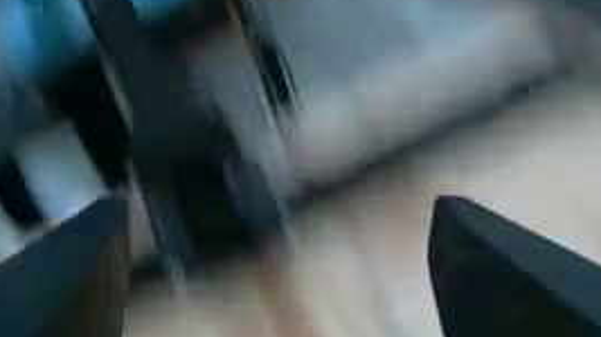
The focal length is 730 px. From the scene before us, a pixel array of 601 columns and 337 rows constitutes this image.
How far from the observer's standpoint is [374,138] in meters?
0.772

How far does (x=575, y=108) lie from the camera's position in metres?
0.727

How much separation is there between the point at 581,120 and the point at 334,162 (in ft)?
0.776

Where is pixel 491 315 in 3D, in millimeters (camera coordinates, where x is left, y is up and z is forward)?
(-22, -17, 91)

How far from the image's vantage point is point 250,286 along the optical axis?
0.675 metres

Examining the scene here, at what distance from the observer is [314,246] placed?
0.691 m

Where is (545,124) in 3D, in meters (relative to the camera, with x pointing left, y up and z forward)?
(-0.231, 0.044, 0.726)

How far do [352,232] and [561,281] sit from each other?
615 millimetres

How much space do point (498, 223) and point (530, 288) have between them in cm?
1.8

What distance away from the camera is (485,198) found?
66.7cm

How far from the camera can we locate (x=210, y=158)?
2.179ft

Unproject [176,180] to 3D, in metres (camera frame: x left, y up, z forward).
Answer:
(0.115, -0.011, 0.661)

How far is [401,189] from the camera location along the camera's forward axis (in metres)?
0.718

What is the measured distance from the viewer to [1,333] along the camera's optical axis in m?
0.063

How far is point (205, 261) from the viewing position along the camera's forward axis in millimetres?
711
